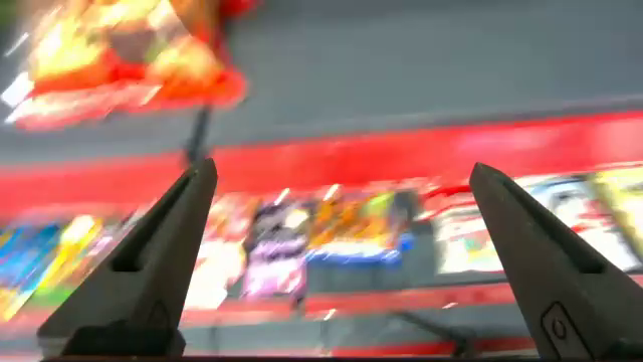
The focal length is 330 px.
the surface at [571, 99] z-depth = 20.0 cm
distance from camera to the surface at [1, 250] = 61.3 cm
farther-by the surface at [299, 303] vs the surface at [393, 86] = 32.0 cm
